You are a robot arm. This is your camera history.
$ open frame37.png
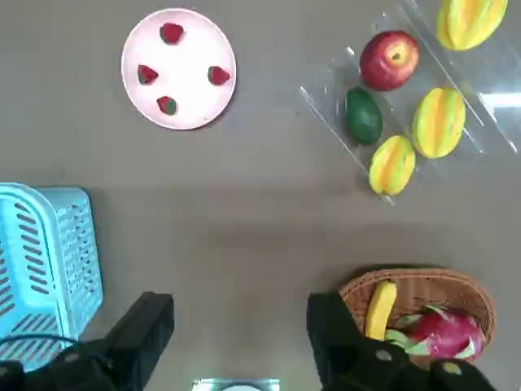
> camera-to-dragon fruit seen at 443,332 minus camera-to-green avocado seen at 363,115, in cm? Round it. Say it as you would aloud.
Nine centimetres.
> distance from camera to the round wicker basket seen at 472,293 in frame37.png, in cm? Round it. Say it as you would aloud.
Sixty-three centimetres.
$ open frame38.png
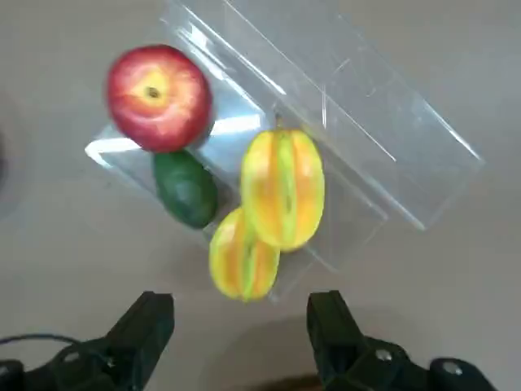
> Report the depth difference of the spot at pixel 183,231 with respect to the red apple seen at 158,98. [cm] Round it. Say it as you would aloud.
Eighteen centimetres.
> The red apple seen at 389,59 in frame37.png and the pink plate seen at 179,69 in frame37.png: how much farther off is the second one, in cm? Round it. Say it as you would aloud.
Fourteen centimetres.
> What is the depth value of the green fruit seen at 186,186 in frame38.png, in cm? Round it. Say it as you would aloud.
Thirty-one centimetres.
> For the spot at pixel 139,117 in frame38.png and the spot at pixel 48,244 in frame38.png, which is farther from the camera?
The spot at pixel 48,244 in frame38.png.
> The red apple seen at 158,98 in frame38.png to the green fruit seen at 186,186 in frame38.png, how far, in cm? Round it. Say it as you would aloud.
Ten centimetres.
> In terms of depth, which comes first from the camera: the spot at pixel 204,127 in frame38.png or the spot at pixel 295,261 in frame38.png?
The spot at pixel 204,127 in frame38.png.
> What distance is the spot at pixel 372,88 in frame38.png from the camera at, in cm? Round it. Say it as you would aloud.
Twenty-five centimetres.
